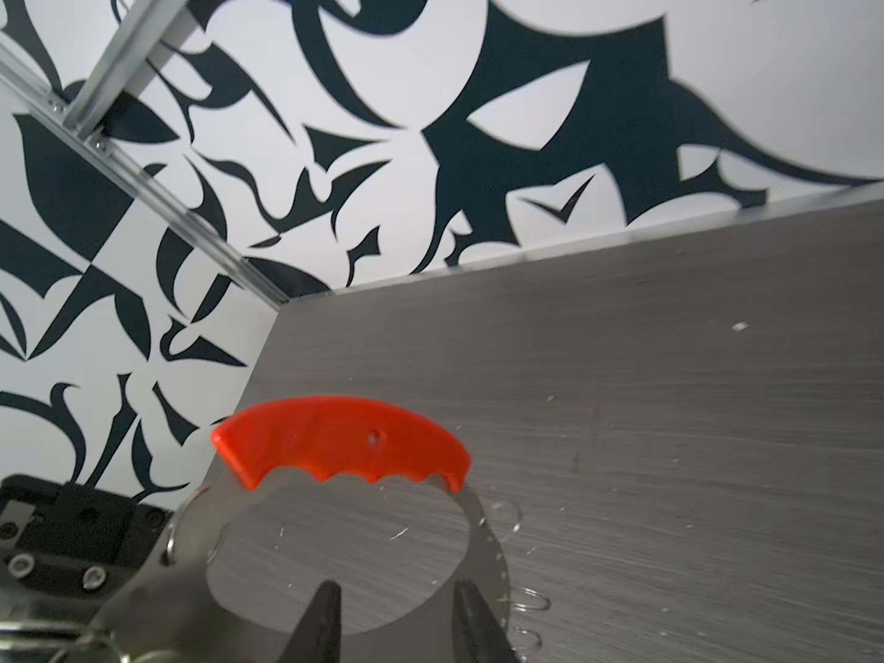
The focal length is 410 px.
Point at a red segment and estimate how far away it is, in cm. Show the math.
Position in the image: (323, 435)
Endpoints: (212, 441), (461, 444)
Apparent size = sqrt((461 - 212)^2 + (444 - 441)^2) = 249 px
Actual size: about 8.5 cm
Depth = focal length * actual size / apparent size = 410 * 8.5 / 249 = 14.0 cm
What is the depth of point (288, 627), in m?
0.458
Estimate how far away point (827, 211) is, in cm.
34.3
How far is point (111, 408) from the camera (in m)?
0.656
